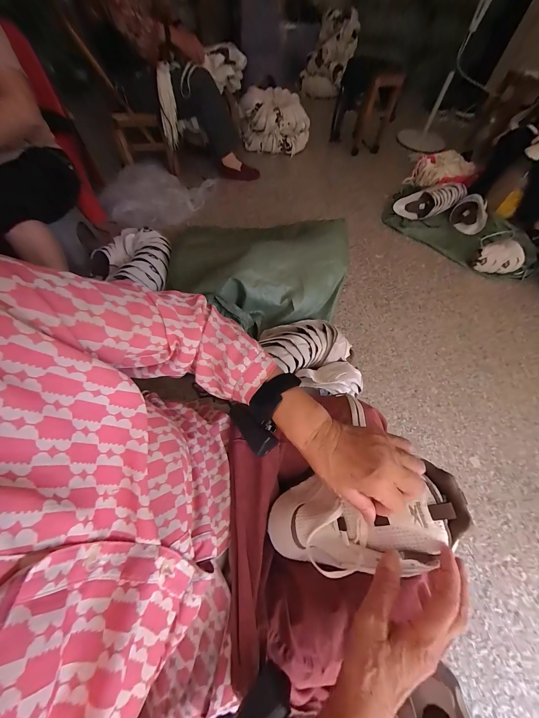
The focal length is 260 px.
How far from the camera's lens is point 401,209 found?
4.695 ft

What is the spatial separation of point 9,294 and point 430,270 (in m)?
1.49

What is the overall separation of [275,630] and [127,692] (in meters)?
0.17

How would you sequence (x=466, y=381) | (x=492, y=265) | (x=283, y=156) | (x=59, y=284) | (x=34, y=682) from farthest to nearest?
(x=283, y=156), (x=492, y=265), (x=466, y=381), (x=59, y=284), (x=34, y=682)

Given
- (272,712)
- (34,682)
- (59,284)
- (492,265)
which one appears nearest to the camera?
(34,682)

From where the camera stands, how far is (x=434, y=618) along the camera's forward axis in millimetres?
231

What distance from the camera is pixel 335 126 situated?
1.71 meters

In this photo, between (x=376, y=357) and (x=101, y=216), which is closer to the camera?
(x=376, y=357)

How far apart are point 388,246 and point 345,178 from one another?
51.3 centimetres

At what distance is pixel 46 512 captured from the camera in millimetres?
161

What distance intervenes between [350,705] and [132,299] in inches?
15.62

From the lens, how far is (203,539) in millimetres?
275

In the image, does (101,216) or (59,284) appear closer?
(59,284)

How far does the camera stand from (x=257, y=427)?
316mm

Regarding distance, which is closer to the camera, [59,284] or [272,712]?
[59,284]

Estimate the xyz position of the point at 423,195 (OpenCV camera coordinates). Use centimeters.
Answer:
(83.6, -88.8, 139.7)

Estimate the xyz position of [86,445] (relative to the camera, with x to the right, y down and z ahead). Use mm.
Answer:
(-147, 70, 208)

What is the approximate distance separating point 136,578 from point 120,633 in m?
0.03

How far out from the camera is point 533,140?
3.835 feet

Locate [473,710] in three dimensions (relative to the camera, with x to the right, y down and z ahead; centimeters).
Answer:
(44.8, 77.3, 56.7)

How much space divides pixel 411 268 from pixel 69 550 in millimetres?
1478

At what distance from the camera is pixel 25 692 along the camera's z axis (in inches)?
5.31

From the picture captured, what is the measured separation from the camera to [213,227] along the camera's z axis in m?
1.24
